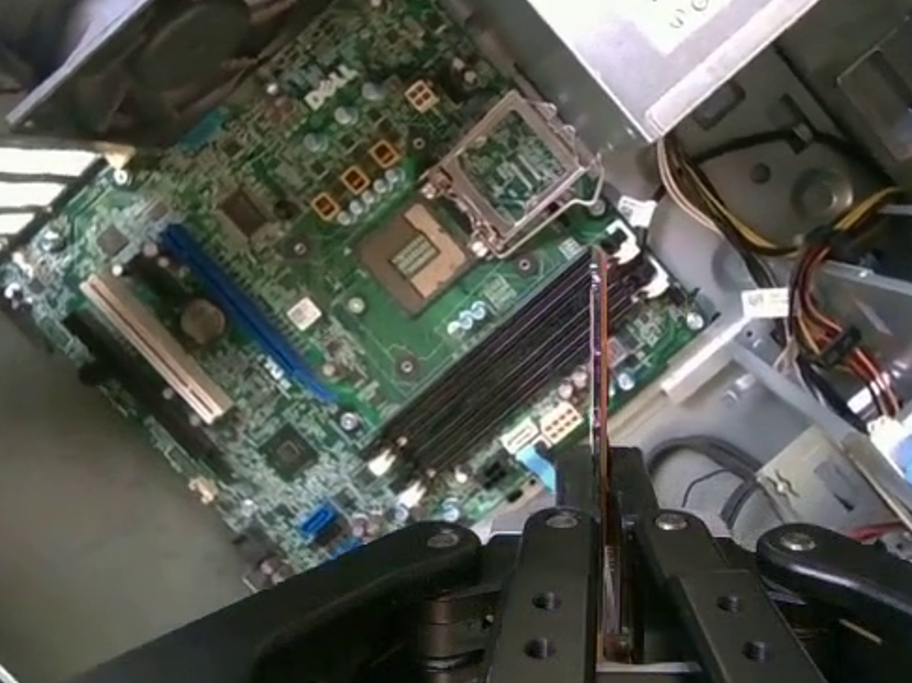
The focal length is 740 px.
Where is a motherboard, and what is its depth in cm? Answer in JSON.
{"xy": [328, 296], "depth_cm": 35.2}
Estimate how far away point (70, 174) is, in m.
0.333
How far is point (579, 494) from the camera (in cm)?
14.0
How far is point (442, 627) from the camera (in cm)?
10.4
